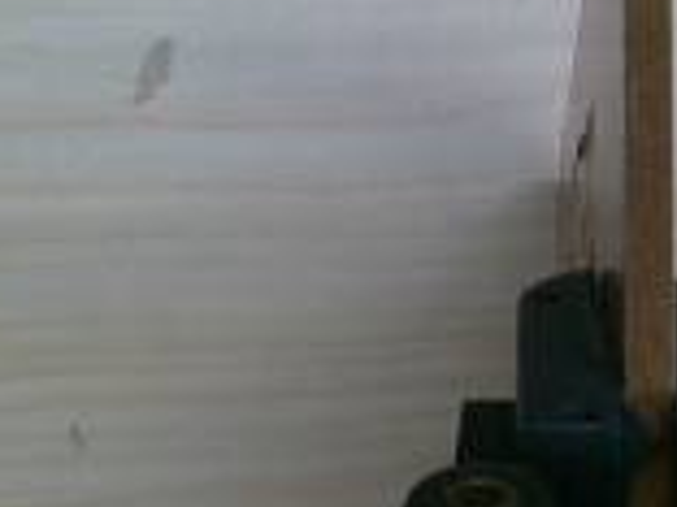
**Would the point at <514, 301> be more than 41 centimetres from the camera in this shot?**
No

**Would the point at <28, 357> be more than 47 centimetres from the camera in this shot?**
No

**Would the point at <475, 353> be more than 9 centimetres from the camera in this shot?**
Yes

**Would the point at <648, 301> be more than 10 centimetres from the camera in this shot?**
No

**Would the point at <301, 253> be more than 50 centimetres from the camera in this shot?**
No

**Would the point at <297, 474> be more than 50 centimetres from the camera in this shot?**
No

